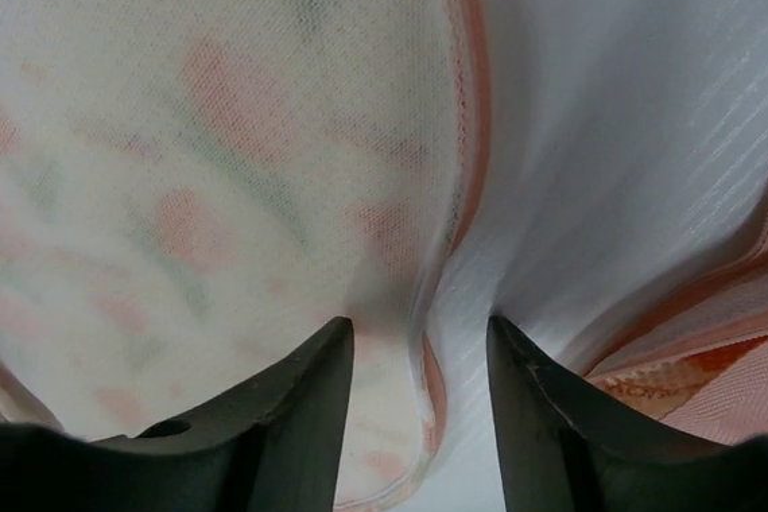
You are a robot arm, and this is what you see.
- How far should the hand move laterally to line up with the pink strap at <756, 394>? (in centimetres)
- 7.6 cm right
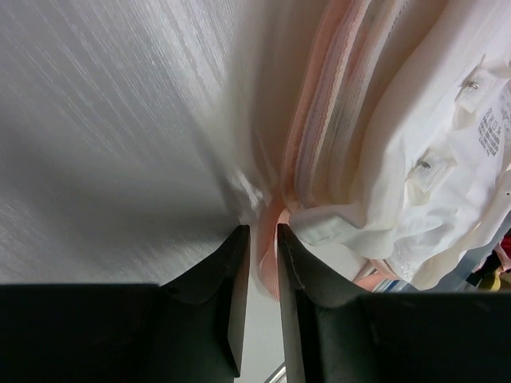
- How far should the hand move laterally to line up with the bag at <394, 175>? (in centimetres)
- 4.4 cm right
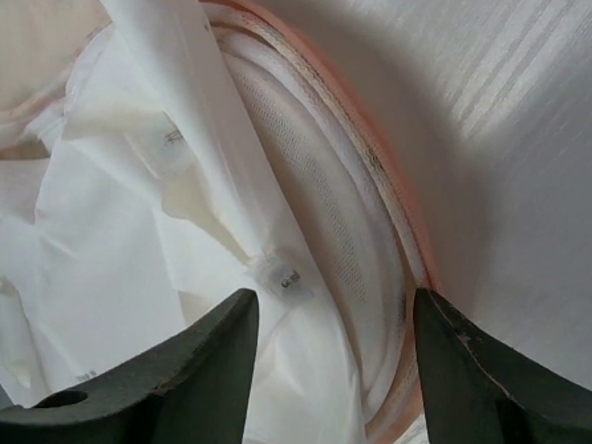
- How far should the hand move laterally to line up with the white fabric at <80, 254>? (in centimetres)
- 10.0 cm left
